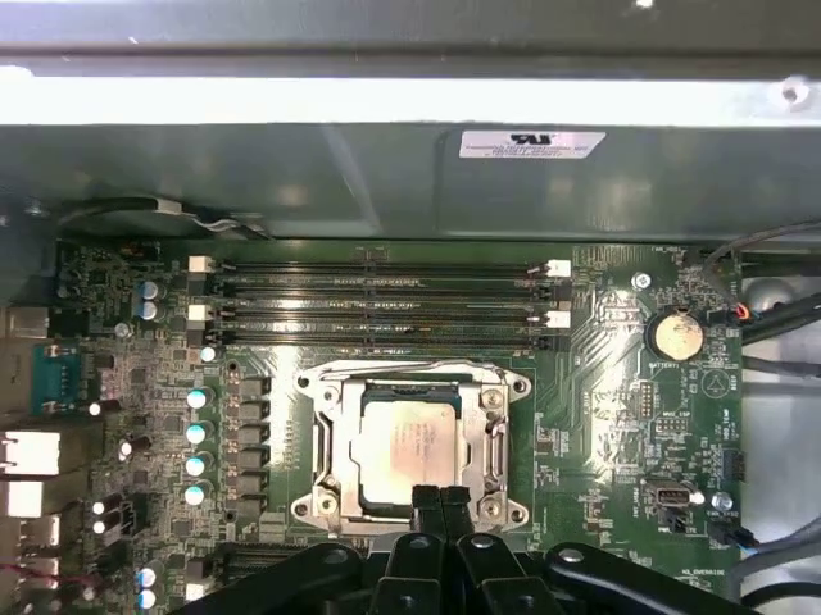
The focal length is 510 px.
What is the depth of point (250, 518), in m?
0.22
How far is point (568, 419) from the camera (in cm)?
21.9
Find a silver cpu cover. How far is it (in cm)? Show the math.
Position in the image: (400, 426)
Edge pixels: (313, 447), (507, 447)
Size in the image = 507 − 313 = 194 px
Physical size ≈ 8.2 cm
Distance = focal length × physical size / size in the image = 510 × 8.2 / 194 = 21.6 cm
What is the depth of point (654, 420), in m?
0.22
